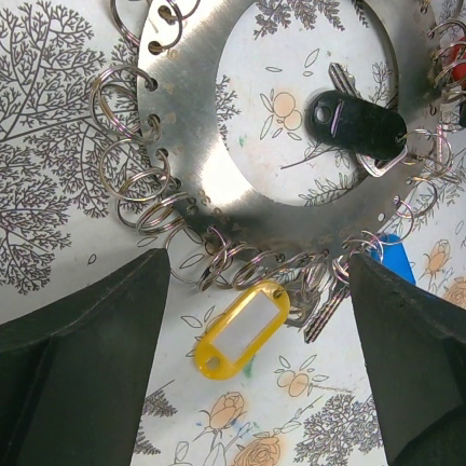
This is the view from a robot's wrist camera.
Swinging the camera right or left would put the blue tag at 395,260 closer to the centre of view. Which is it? right
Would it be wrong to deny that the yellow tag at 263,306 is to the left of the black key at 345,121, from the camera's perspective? yes
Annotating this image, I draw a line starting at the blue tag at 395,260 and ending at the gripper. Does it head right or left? left
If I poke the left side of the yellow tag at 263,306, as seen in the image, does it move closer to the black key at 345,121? yes
